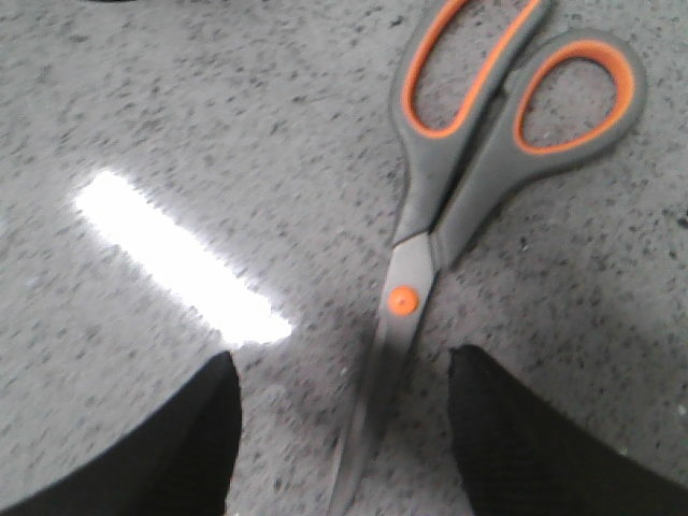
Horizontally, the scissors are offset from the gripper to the right.
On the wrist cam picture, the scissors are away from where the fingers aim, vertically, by 2.5 centimetres up.
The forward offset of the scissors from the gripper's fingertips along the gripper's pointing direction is 7.5 centimetres.
